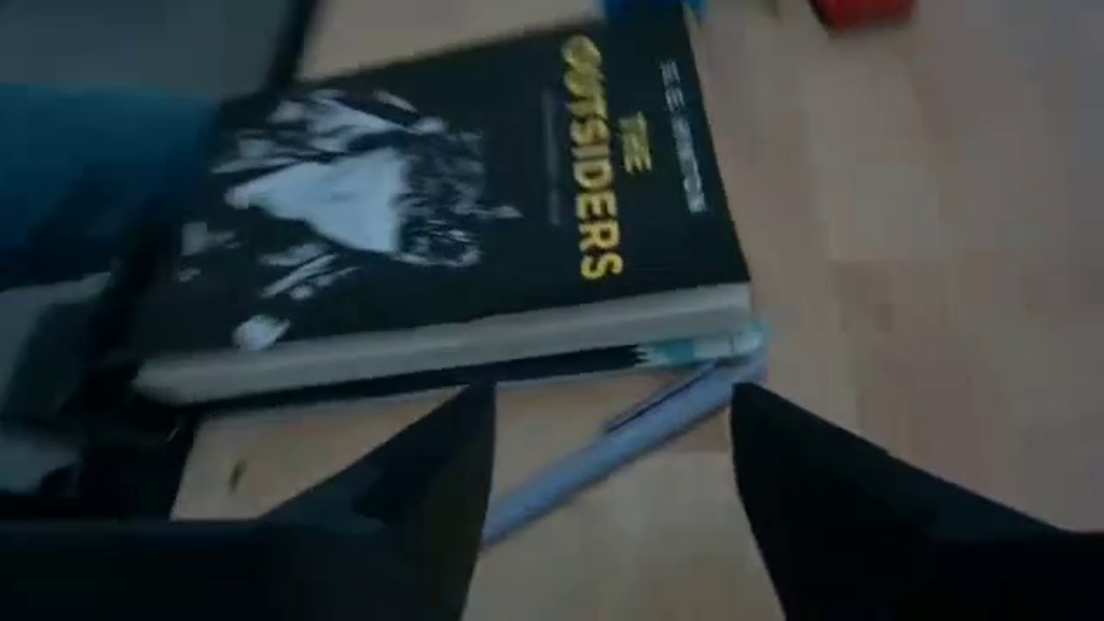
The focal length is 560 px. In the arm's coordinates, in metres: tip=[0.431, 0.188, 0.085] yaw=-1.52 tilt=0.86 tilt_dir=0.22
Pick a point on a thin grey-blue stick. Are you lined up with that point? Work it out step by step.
Thin grey-blue stick: at (692, 404)
Going straight down, the gripper lands at: (636, 486)
Error right in the picture ≈ 0.021 m
Error up in the picture ≈ 0.025 m
Picture right, in the arm's axes = (cos(yaw), sin(yaw)) = (cos(-1.52), sin(-1.52)) = (0.051, -0.999)
Picture up, in the arm's axes = (-sin(yaw), cos(yaw)) = (0.999, 0.051)
Move = error right × picture right + error up × picture up = 0.021 × (0.051, -0.999) + 0.025 × (0.999, 0.051) = (0.026, -0.020) m
Target = tip + move = (0.431, 0.188) + (0.026, -0.020) = (0.457, 0.168) m
Length of the move = √(0.026² + (-0.020)²) = 0.033 m
Lined up (within 0.02 m)? 0.033 ≥ 0.02, so no
